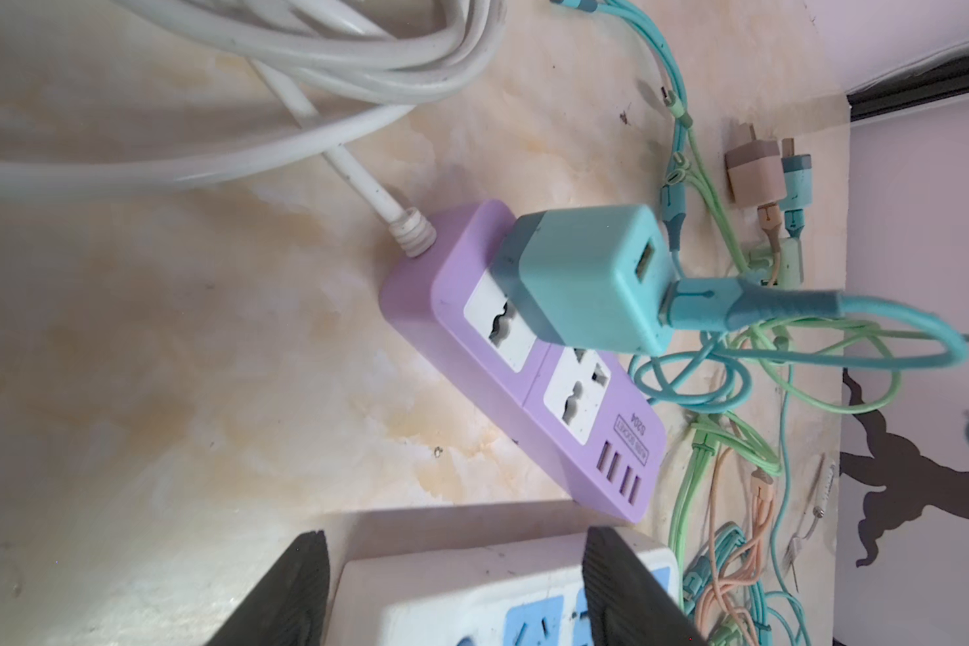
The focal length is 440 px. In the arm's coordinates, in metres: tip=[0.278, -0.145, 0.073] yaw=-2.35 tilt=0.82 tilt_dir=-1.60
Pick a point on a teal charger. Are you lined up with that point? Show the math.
Teal charger: pixel (584, 268)
Going straight down, the gripper lands at: (327, 481)
Offset right in the picture: about 0.043 m
Offset up in the picture: about 0.062 m
Picture right, in the arm's axes = (cos(yaw), sin(yaw)) = (cos(-2.35), sin(-2.35)) = (-0.703, -0.711)
Picture up, in the arm's axes = (-sin(yaw), cos(yaw)) = (0.711, -0.703)
Move = offset right * picture right + offset up * picture up = 0.043 * (-0.703, -0.711) + 0.062 * (0.711, -0.703) = (0.014, -0.074) m
New position = tip + move = (0.278, -0.145) + (0.014, -0.074) = (0.292, -0.219) m
Length of the move = sqrt(0.014^2 + (-0.074)^2) = 0.075 m
Lined up (within 0.02 m)? 0.075 >= 0.02, so no
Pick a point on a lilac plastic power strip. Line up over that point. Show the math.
Lilac plastic power strip: pixel (606, 471)
Going straight down, the gripper lands at: (327, 481)
Offset right in the picture: about 0.113 m
Offset up in the picture: about -0.011 m (measured in the arm's xy plane; from this camera angle, the point appears above the landing spot)
Picture right, in the arm's axes = (cos(yaw), sin(yaw)) = (cos(-2.35), sin(-2.35)) = (-0.703, -0.711)
Picture up, in the arm's axes = (-sin(yaw), cos(yaw)) = (0.711, -0.703)
Move = offset right * picture right + offset up * picture up = 0.113 * (-0.703, -0.711) + (-0.011) * (0.711, -0.703) = (-0.087, -0.073) m
New position = tip + move = (0.278, -0.145) + (-0.087, -0.073) = (0.191, -0.218) m
Length of the move = sqrt((-0.087)^2 + (-0.073)^2) = 0.114 m
Lined up to begin with (within 0.02 m)? 0.114 >= 0.02, so no
